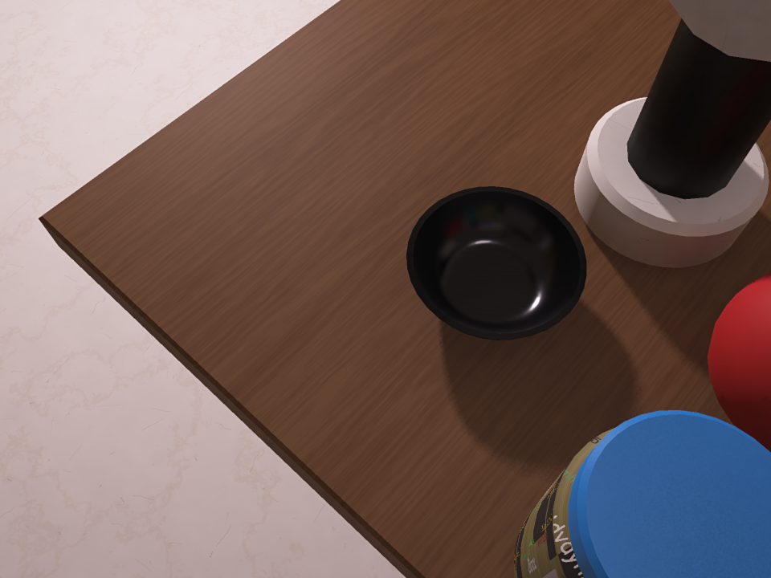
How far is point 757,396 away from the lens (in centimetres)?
26.6

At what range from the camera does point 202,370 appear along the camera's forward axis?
325mm

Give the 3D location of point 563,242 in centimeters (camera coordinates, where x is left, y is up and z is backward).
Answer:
(-8.3, 2.2, -33.5)

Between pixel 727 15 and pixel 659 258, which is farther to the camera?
pixel 659 258

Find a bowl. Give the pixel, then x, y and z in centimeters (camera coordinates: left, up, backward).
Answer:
(496,262), at (-5.4, 1.3, -34.7)

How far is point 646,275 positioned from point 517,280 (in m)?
0.064

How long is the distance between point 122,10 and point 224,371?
1.313 metres

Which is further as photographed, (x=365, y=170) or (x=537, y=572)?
(x=365, y=170)

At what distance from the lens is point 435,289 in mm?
334

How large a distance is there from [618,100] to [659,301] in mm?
128

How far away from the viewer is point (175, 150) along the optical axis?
1.268 ft

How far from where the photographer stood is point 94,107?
50.74 inches

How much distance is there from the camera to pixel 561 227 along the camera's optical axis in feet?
1.098

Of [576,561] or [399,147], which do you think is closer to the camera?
[576,561]

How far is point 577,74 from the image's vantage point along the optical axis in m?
0.414

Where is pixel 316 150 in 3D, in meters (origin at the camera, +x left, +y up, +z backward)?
(0.037, 0.074, -0.386)

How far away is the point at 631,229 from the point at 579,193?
0.037 meters

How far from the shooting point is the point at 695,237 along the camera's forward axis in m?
0.322
